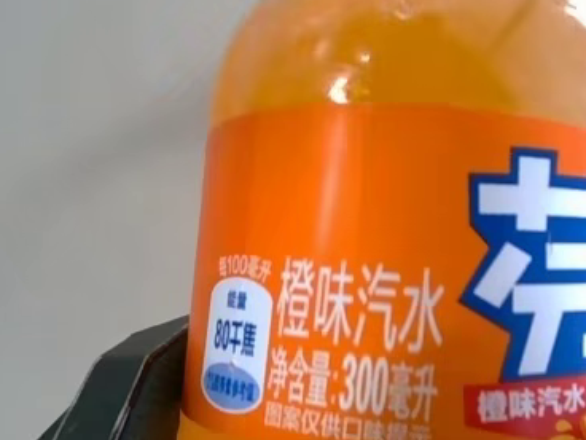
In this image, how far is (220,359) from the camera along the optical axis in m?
0.07

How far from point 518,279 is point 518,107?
0.02 meters

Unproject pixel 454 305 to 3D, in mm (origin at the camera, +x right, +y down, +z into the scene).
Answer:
(15, 8, 59)

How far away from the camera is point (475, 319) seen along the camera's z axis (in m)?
0.06

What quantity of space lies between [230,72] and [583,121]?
0.04m

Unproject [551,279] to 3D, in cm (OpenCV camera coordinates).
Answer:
(2.5, 0.6, 6.0)

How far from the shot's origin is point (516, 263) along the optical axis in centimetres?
5.9

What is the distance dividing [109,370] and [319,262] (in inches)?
1.17

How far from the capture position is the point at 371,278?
0.197 feet

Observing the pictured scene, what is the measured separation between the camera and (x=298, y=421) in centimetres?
6.1

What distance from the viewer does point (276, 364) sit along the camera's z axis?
63mm

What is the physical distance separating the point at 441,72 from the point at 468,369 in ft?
0.10

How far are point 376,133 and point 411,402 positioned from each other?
0.086 ft

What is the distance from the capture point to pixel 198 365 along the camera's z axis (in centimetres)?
7.1

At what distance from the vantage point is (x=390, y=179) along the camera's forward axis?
0.200 feet

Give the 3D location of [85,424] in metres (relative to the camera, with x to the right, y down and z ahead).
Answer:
(-0.022, 0.022, 0.066)

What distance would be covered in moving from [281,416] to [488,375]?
2.1cm

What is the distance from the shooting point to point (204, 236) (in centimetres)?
7.5
